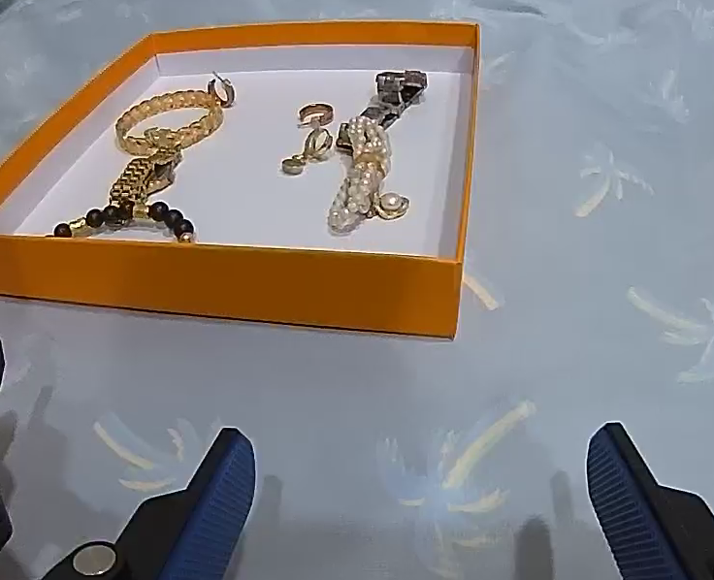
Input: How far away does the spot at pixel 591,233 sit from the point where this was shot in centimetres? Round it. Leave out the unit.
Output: 22
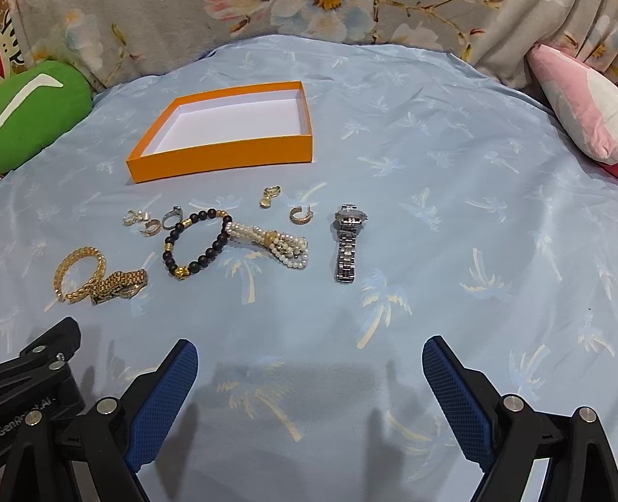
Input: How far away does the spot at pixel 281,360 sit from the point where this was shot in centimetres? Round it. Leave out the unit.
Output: 17
